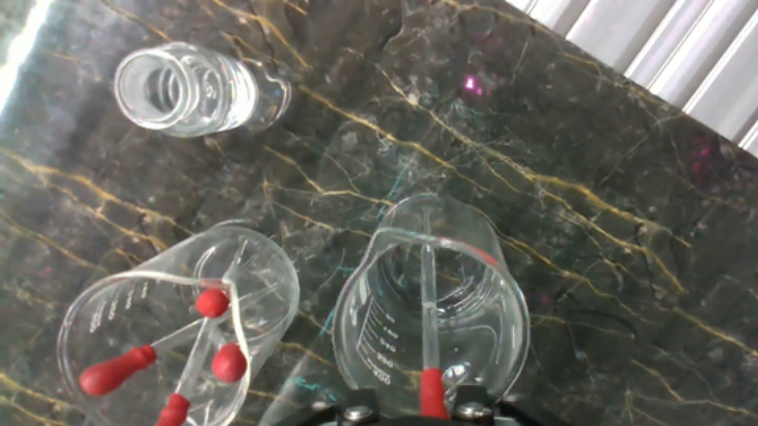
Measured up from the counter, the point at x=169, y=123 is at 7.5 centimetres.
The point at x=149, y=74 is 6.6 centimetres above the counter.
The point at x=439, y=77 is 0.0 centimetres above the counter.
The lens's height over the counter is 34.3 centimetres.
